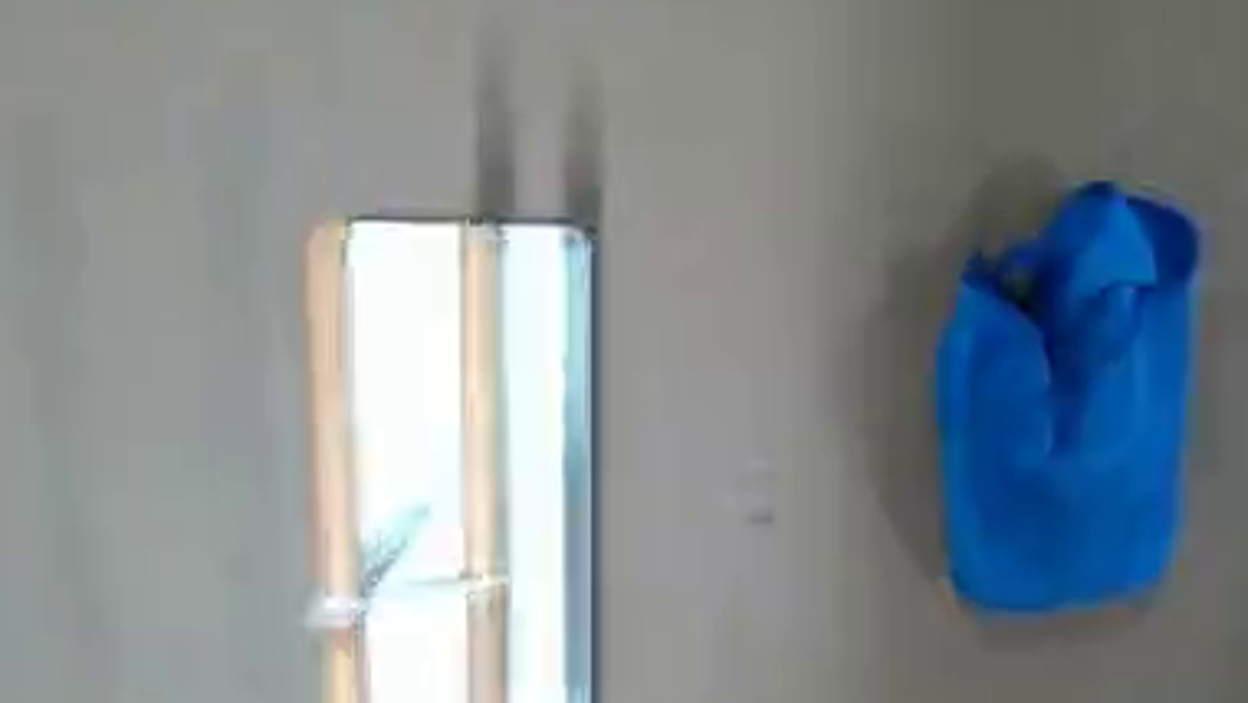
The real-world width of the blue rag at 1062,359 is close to 10cm.
